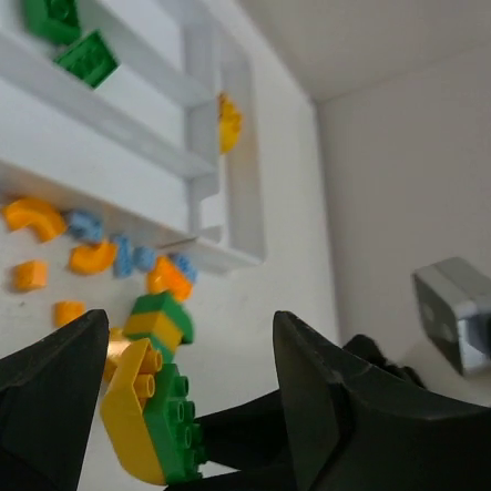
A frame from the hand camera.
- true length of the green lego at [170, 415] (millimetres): 51
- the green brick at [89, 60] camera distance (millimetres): 326
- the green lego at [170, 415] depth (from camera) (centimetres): 18
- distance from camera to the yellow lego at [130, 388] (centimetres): 17
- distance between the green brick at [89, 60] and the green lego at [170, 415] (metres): 0.27
